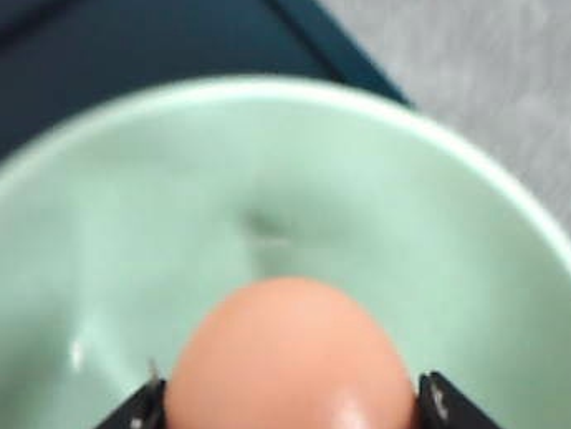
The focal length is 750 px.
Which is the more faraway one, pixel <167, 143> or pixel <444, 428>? Pixel <167, 143>
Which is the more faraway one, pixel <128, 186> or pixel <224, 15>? Pixel <224, 15>
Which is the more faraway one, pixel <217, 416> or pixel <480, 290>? Pixel <480, 290>
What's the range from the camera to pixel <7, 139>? Roughly 20.0 cm
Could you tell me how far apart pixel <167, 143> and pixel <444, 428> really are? Roughly 7.8 cm
